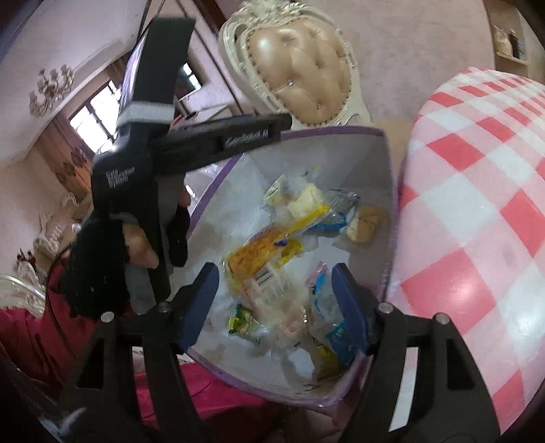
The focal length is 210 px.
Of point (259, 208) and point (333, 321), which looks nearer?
point (333, 321)

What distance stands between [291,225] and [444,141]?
213 millimetres

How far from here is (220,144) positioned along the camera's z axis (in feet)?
0.334

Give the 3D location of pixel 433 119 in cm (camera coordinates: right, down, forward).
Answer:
(20.1, -12.1, 18.8)

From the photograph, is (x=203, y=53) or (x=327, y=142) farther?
(x=203, y=53)

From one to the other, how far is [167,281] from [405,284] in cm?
16.9

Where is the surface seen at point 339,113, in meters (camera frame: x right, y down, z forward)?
(0.230, -0.358, 0.658)

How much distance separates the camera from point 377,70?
0.812m

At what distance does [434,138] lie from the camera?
0.167 meters

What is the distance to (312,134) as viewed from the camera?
0.937 feet

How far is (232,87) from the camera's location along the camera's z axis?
1.867m

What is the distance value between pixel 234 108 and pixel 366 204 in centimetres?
225.2

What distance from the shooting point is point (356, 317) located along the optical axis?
0.242ft

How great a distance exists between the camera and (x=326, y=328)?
175 millimetres

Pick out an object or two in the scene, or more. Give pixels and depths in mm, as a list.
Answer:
- purple-rimmed white box (383, 164): 258 mm
- yellow corn-print packet (259, 254): 282 mm
- pale cake packet (307, 201): 266 mm

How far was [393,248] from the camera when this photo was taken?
134mm

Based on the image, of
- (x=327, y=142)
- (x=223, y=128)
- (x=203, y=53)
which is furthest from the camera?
(x=203, y=53)

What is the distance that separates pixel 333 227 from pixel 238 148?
0.662 ft
